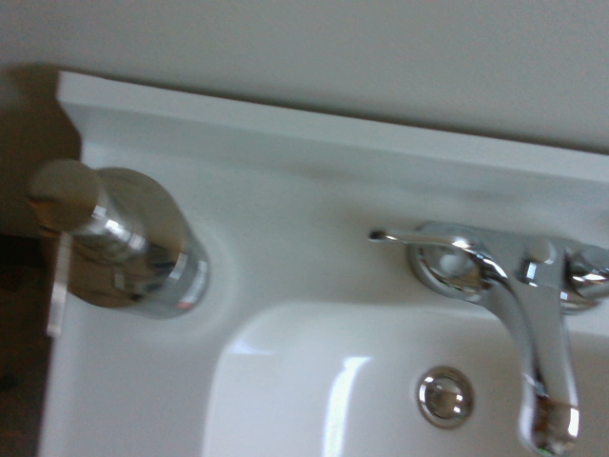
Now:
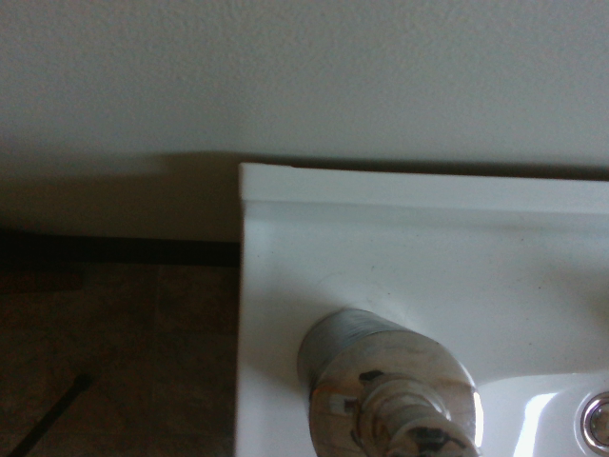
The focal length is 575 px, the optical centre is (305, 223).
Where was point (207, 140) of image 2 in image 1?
[32, 46]
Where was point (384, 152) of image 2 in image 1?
[186, 75]
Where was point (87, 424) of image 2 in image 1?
[1, 428]
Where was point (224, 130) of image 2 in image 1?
[39, 32]
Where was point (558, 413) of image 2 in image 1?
[346, 337]
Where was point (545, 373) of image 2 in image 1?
[338, 301]
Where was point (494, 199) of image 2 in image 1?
[277, 124]
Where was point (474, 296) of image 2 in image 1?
[281, 228]
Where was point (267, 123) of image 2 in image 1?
[68, 23]
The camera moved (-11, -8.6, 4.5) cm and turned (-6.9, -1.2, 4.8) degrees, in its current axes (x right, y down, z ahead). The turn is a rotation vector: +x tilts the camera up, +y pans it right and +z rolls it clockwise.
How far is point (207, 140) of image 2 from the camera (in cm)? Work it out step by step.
Same point in image 1: (32, 46)
Lens distortion: small
Corrected for the turn = (32, 46) rotated by (6.9, 1.2, -4.8) degrees = (18, -6)
Parallax in x = 18 - 207 = -189 px
Pixels from centre = 18 - 305 = -287 px
Depth = (focal length × move right - pixels from centre × move ahead) / parallax = (575 × (-11) - (-287) × 4.5) / (-189) = (-6325 - (-1291.5)) / (-189) = -5033.5 / (-189) = 26.6 cm
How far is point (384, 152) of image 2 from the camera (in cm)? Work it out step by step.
Same point in image 1: (186, 75)
Lens distortion: small
Corrected for the turn = (186, 75) rotated by (6.9, 1.2, -4.8) degrees = (179, 10)
Parallax in x = 179 - 384 = -205 px
Pixels from centre = 179 - 305 = -126 px
Depth = (focal length × move right - pixels from centre × move ahead) / parallax = (575 × (-11) - (-126) × 4.5) / (-205) = (-6325 - (-567)) / (-205) = -5758 / (-205) = 28.1 cm
